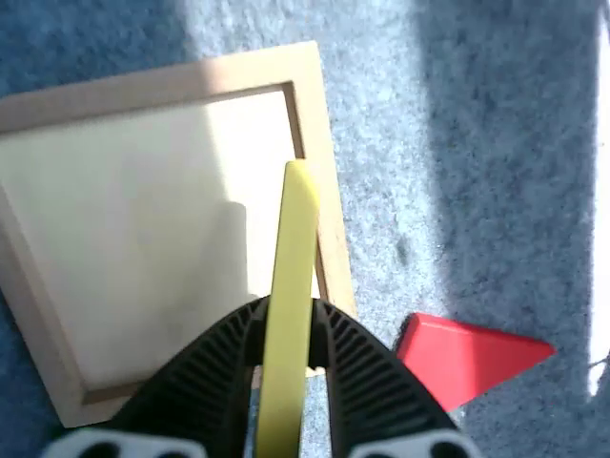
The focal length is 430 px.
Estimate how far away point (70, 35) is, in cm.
13.4
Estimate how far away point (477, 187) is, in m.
0.169
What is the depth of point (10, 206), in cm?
14.4
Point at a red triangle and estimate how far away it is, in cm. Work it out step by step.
Location: (460, 360)
Endpoints: (465, 402), (482, 328)
Apparent size = √((482 - 465)² + (402 - 328)²) = 76 px
Real size ≈ 3.5 cm
Depth = focal length × real size / apparent size = 430 × 3.5 / 76 = 19.8 cm
